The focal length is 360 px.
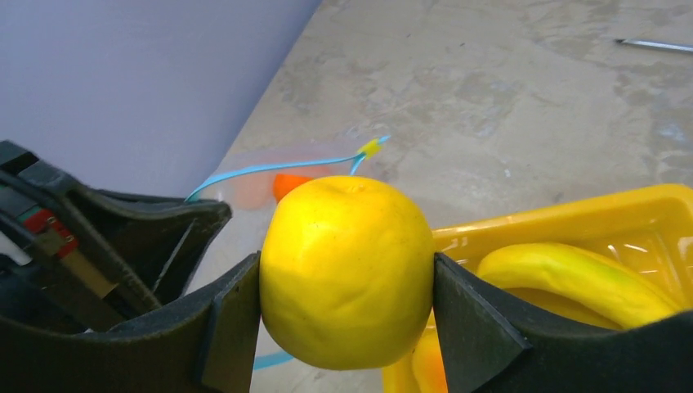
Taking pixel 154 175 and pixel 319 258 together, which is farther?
pixel 154 175

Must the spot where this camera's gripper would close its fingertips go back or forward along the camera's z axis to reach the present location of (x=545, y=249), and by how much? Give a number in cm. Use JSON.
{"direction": "forward", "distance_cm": 11.5}

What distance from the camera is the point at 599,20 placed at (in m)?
0.38

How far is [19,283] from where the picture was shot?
13.0cm

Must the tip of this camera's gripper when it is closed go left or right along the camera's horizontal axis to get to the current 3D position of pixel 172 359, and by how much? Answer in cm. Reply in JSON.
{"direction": "left", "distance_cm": 3.2}

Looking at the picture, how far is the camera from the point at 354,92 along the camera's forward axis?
0.51 meters

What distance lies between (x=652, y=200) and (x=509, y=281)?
114 millimetres

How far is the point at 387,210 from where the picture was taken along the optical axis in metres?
0.12

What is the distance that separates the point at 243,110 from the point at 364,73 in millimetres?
233

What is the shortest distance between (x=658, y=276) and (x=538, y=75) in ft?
0.75

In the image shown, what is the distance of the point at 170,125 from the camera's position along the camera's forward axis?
53.7 centimetres

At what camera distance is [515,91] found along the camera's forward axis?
39.6 cm

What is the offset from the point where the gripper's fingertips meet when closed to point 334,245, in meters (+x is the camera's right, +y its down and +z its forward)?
(-0.004, -0.012, -0.036)

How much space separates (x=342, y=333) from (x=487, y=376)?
4.6 cm

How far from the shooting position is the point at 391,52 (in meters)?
0.50

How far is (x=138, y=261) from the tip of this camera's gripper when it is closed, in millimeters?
114

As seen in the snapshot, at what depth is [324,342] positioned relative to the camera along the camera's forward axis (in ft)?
0.37

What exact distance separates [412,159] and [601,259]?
0.741 ft

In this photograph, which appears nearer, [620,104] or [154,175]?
[620,104]

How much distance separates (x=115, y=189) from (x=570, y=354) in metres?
0.60

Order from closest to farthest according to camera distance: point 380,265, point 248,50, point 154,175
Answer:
point 380,265, point 154,175, point 248,50

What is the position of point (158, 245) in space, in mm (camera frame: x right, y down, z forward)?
(-106, 24, 191)

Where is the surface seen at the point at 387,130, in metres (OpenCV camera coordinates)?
(0.044, -0.091, 0.456)

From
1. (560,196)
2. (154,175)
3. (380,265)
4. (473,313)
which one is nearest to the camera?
(473,313)

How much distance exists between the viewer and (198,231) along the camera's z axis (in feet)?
0.71

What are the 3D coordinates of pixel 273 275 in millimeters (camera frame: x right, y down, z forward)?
(-27, 25, 118)
